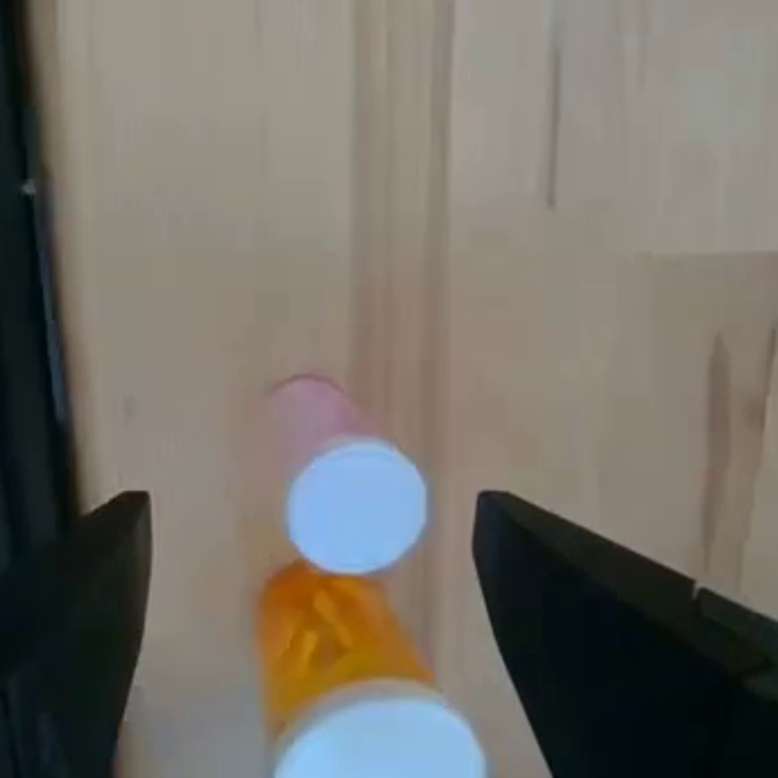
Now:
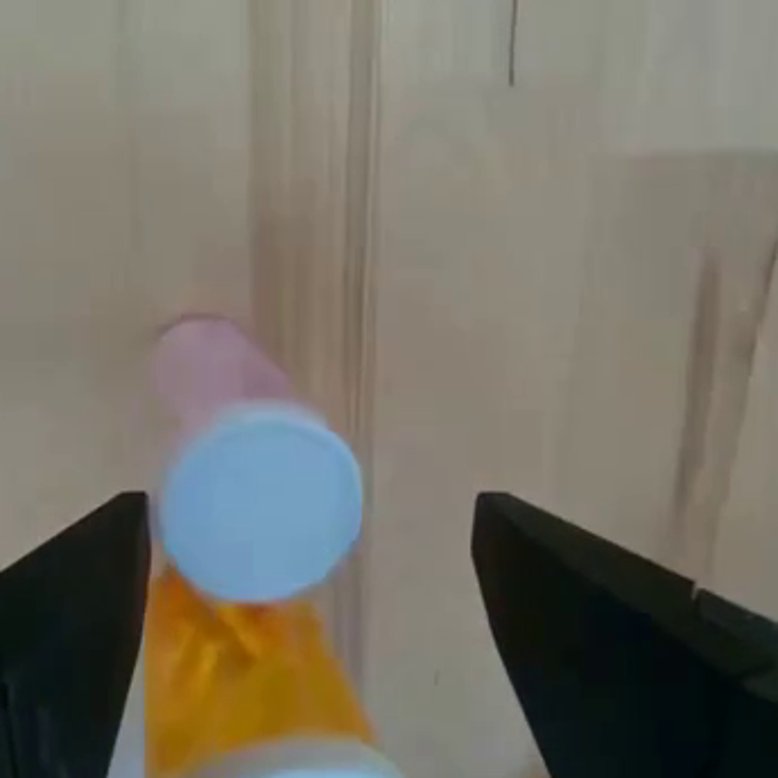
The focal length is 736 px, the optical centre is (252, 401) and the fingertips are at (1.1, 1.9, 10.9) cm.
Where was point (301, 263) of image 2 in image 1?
[387, 336]
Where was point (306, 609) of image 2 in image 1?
[380, 584]
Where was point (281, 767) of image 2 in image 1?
[364, 695]
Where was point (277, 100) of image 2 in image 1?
[372, 214]
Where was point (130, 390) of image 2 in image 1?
[252, 431]
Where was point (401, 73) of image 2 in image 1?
[467, 193]
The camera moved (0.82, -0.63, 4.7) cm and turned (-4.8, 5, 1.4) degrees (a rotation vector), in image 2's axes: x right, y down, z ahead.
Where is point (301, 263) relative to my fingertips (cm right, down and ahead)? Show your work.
Match in image 1: (387, 336)
Lens distortion: small
Corrected for the turn = (387, 336) rotated by (4.8, -5, -1.4) degrees = (320, 272)
Parallax in x = 320 - 301 = 19 px
Pixels from centre = 320 - 252 = 68 px
Depth = (focal length * move right - pixels from centre * move ahead) / parallax = (736 * 0.82 - 68 * 4.7) / 19 = (603.52 - 319.6) / 19 = 283.92 / 19 = 14.9 cm
Right of the camera = (x - centre x) * depth / focal length = (301 - 252) * 14.9 / 736 = 1.0 cm
Down from the camera = (y - centre y) * depth / focal length = (263 - 401) * 14.9 / 736 = -2.8 cm
Offset = (right, down, depth) - fingertips = (1.0, -2.8, 14.9) - (1.1, 1.9, 10.9) = (-0.1, -4.7, 4.0) cm
Would closing now pinch that exact spot? no
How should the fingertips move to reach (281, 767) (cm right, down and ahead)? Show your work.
Match in image 1: (364, 695)
Lens distortion: small
Corrected for the turn = (364, 695) rotated by (4.8, -5, -1.4) degrees = (303, 621)
Parallax in y = 621 - 767 = -146 px
Pixels from centre = 621 - 401 = 220 px
Depth = (focal length * move down - pixels from centre * move ahead) / parallax = (736 * (-0.63) - 220 * 4.7) / (-146) = (-463.68 - 1034) / (-146) = -1497.68 / (-146) = 10.3 cm
Right of the camera = (x - centre x) * depth / focal length = (281 - 252) * 10.3 / 736 = 0.4 cm
Down from the camera = (y - centre y) * depth / focal length = (767 - 401) * 10.3 / 736 = 5.1 cm
Offset = (right, down, depth) - fingertips = (0.4, 5.1, 10.3) - (1.1, 1.9, 10.9) = (-0.7, 3.2, -0.6) cm
Would closing now pinch that exact spot? no
